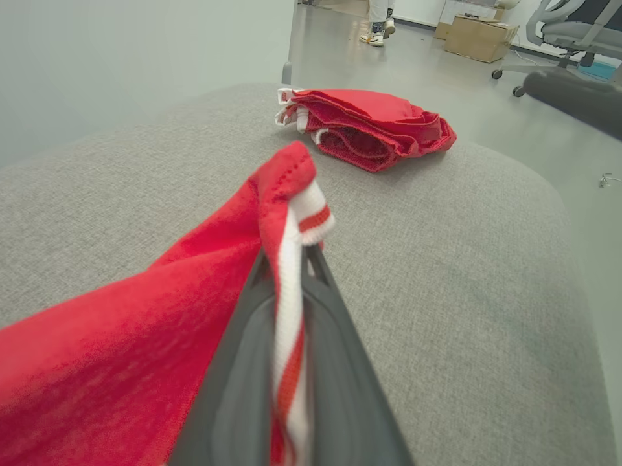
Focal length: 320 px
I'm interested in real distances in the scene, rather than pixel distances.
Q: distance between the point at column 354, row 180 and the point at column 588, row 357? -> About 204 millimeters, straight-line.
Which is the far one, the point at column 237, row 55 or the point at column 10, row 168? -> The point at column 237, row 55 is the farther one.
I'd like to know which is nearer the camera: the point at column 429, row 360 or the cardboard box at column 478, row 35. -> the point at column 429, row 360
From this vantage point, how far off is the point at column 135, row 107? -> Approximately 627 millimeters.
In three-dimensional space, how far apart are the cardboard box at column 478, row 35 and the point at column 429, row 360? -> Just about 3613 millimeters.
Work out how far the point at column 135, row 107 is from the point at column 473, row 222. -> It comes to 665 millimeters.
